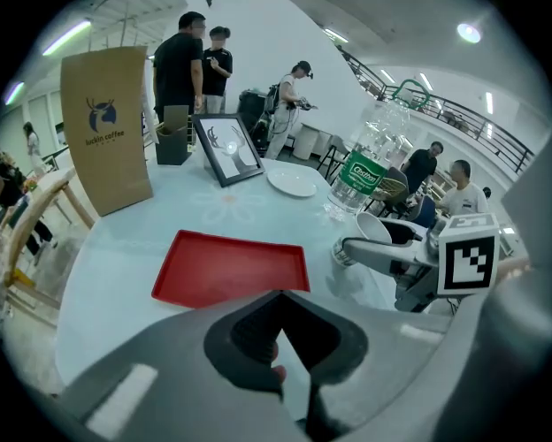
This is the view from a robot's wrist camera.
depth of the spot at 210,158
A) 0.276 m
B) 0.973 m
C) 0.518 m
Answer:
A) 0.276 m
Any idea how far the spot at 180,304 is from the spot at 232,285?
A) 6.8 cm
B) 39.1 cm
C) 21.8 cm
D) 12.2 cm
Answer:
A) 6.8 cm
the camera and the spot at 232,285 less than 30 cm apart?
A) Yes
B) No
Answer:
A) Yes
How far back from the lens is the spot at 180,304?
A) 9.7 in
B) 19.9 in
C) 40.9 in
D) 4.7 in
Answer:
D) 4.7 in
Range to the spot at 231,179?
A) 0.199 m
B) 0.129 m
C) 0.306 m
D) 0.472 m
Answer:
C) 0.306 m
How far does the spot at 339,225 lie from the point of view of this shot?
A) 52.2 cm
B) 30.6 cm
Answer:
B) 30.6 cm
